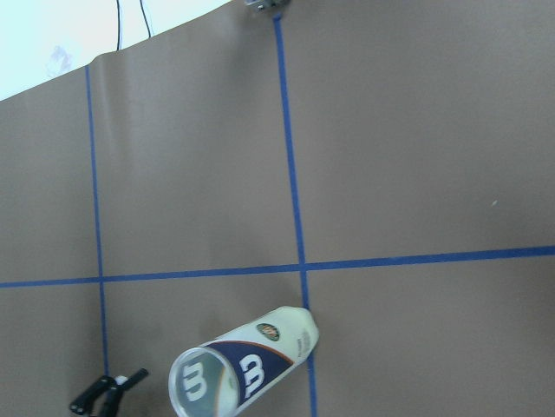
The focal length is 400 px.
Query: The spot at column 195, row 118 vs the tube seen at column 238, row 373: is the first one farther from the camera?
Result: Yes
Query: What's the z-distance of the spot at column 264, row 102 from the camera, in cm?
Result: 58.1 cm
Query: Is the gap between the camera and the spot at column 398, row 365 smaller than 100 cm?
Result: Yes
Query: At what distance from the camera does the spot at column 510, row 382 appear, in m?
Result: 0.439 m
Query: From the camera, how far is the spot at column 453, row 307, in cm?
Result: 46.6 cm
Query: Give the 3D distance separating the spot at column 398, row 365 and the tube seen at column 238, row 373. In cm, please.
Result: 22.9 cm
